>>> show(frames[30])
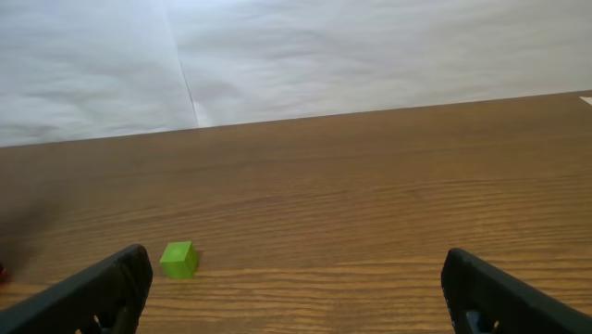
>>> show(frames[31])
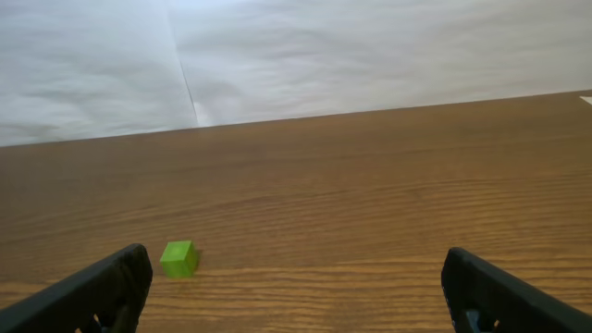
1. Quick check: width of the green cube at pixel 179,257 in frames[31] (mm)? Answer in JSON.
{"value_mm": 40}
